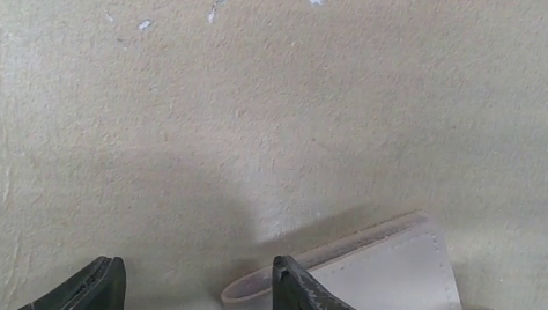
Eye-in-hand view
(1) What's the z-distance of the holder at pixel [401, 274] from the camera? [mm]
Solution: About 166 millimetres.
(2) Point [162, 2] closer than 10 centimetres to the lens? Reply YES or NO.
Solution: NO.
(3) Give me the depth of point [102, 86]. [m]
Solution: About 0.142 metres.
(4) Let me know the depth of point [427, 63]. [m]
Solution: About 0.173 metres.
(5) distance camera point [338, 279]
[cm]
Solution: About 16.1 centimetres.
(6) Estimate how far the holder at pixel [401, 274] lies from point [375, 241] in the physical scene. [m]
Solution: About 0.014 metres.
